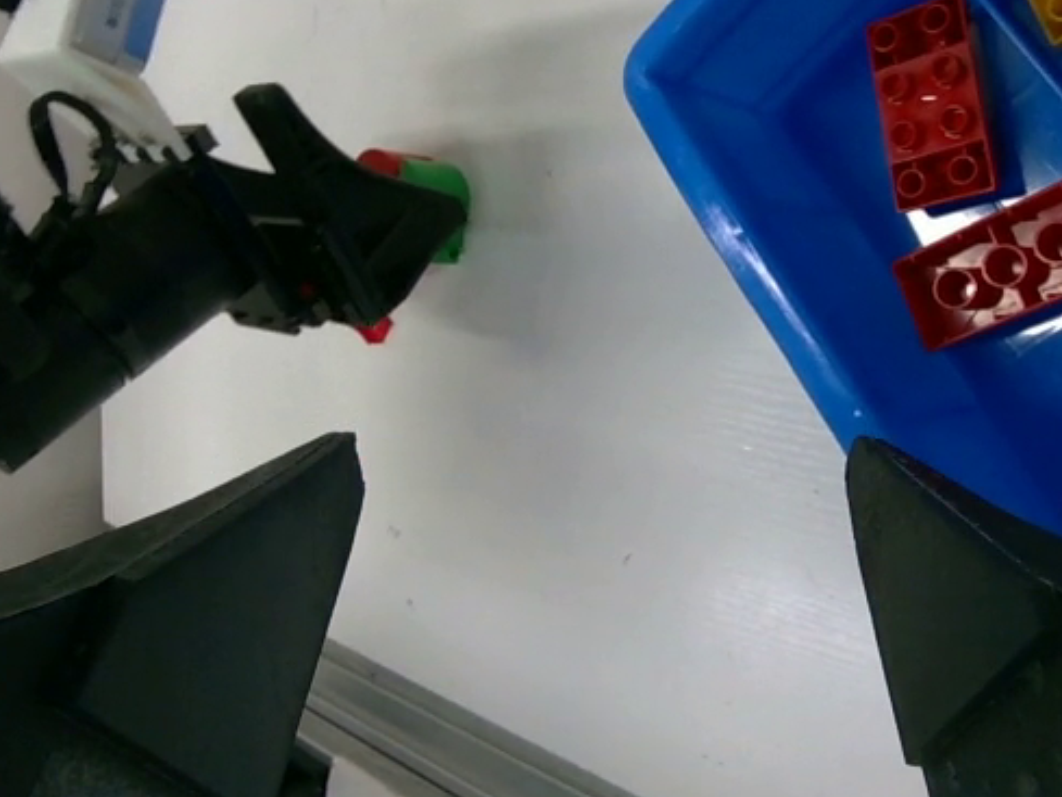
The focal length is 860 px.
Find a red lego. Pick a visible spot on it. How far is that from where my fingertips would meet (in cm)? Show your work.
Where the fingertips would meet: pixel (600, 455), depth ≈ 14.9 cm
Red lego: pixel (926, 68), depth ≈ 26.6 cm
Forward = object depth − fingertip depth = 26.6 − 14.9 = 11.7 cm
Right of the fingertips ≈ 9.8 cm
Down from the fingertips ≈ -10.6 cm
Straight-line distance = √(forward² + right² + down²) = √(11.7² + 9.8² + (-10.6)²) = 18.6 cm
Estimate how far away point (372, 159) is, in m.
0.422
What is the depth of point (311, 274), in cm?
34.2
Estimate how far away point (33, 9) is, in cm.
27.7
